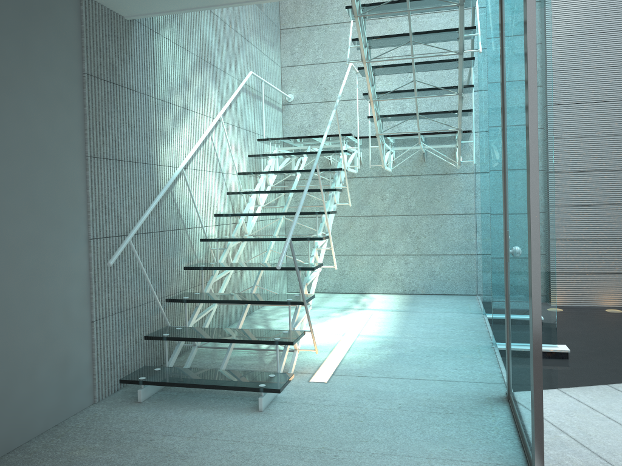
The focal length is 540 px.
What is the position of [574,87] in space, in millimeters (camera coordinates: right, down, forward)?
(2401, -1162, 4908)

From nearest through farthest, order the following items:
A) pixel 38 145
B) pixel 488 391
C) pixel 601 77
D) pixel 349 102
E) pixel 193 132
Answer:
pixel 38 145 < pixel 488 391 < pixel 193 132 < pixel 601 77 < pixel 349 102

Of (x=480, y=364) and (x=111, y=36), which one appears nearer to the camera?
(x=111, y=36)

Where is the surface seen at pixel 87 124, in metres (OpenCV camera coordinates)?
(-1.09, -0.44, 2.62)

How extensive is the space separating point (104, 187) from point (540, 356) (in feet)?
7.04

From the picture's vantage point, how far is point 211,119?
4.01 meters

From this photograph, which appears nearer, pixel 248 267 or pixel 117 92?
pixel 117 92

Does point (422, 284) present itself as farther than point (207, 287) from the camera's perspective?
Yes

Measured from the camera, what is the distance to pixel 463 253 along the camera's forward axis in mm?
5349

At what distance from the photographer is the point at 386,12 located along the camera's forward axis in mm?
3267

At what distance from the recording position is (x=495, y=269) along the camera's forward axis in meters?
3.16

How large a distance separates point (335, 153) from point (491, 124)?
4.56ft

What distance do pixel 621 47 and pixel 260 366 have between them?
4.23m

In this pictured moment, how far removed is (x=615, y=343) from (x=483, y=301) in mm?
992

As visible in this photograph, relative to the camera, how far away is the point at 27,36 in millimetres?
2270

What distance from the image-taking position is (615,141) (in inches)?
190

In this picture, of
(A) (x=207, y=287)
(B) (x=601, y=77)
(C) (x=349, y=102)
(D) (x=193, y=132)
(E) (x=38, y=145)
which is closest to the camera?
(E) (x=38, y=145)

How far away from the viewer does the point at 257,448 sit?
2111 millimetres

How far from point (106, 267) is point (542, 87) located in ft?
9.18

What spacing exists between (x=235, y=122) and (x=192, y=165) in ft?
3.02

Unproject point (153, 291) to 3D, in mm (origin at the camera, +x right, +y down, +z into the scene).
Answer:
(-875, 431, 2999)

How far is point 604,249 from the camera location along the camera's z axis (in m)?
4.89

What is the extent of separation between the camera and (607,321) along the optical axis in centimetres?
434
